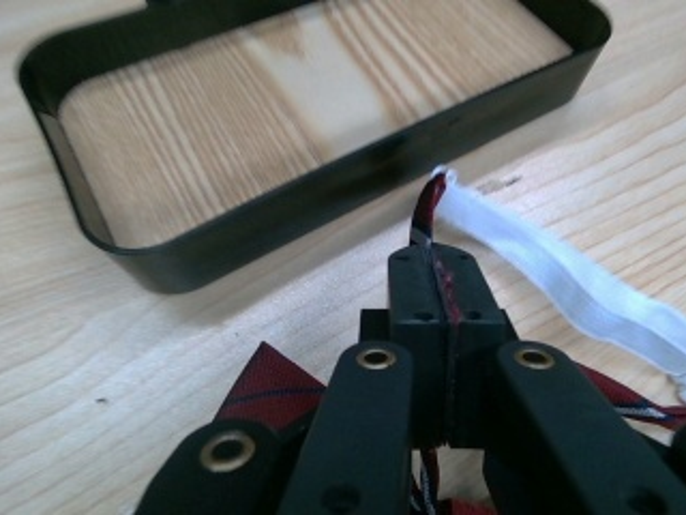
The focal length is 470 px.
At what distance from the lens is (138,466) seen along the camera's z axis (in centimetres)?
13.1

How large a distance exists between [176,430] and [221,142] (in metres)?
0.097

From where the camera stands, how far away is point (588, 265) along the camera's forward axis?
151mm

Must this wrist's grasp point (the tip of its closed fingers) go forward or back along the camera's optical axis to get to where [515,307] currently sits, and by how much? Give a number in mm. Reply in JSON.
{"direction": "forward", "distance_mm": 34}

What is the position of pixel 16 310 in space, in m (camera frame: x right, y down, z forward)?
(-0.101, 0.016, 0.152)

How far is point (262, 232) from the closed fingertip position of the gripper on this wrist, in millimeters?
58

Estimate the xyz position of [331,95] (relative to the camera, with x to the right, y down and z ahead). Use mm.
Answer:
(-4, -63, 181)

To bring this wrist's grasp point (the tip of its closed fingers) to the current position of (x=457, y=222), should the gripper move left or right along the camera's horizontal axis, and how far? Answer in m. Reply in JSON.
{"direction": "right", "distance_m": 0.022}

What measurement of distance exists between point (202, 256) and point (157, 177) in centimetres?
4.3

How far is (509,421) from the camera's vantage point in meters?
0.066

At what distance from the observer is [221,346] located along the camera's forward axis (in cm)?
14.6

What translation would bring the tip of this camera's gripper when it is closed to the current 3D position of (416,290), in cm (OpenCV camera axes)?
(-0.4, -0.1, -2.1)

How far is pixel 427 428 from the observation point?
0.274 ft

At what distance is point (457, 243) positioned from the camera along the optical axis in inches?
6.39

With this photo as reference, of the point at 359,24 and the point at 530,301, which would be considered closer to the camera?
the point at 530,301

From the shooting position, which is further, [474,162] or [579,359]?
[474,162]

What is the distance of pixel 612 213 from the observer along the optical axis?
166mm

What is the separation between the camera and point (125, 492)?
129 millimetres

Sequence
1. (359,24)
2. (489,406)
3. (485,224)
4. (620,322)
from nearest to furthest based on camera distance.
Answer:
(489,406), (620,322), (485,224), (359,24)

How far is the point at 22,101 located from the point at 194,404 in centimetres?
14.3

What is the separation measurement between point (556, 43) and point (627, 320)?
0.130 metres

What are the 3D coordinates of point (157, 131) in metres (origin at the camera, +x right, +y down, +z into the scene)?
(-0.066, -0.045, 0.173)

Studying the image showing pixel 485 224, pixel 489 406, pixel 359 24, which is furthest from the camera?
pixel 359 24

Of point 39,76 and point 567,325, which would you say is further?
point 39,76

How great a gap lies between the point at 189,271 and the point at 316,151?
0.202ft

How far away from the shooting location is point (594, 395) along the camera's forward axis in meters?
0.061

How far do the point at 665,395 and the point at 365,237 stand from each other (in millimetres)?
104
